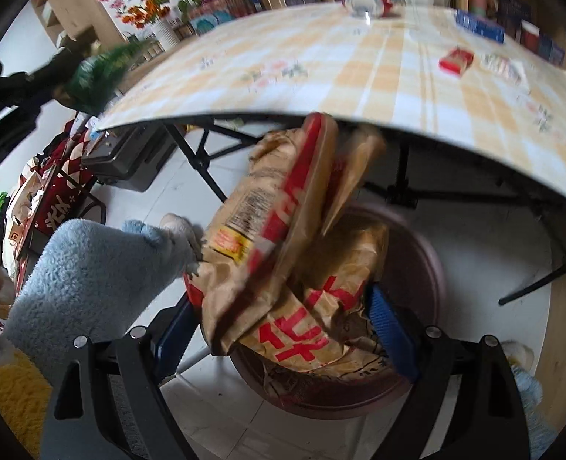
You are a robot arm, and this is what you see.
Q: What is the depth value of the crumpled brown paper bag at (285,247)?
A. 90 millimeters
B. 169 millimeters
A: A.
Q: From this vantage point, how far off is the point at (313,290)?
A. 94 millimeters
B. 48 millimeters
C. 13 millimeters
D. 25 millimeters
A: A.
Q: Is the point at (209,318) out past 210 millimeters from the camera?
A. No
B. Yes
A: A.
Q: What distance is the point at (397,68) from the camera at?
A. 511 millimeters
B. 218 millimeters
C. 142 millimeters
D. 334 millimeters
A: C.
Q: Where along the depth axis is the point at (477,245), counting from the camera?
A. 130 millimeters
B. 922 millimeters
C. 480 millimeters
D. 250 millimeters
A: C.
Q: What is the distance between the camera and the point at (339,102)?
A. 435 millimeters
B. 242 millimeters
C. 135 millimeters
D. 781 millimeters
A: C.
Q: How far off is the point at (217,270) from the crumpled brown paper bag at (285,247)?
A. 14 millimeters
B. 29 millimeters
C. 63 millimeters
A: B.
